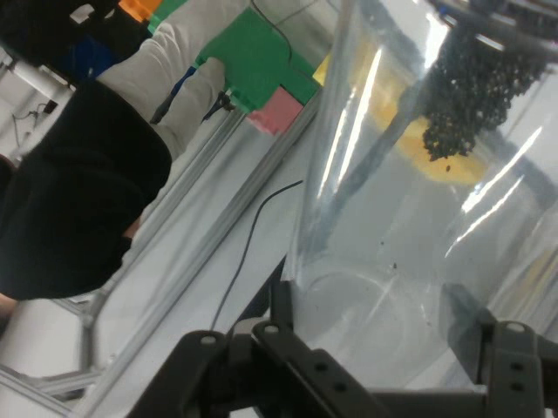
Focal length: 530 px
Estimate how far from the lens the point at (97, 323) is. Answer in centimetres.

357.5 cm

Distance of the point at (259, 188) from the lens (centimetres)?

244.1 cm

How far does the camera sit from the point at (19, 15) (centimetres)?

115.4 cm

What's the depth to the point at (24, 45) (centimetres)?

121.8 cm

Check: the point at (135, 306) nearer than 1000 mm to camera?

no

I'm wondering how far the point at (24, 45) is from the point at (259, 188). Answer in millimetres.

1347 mm

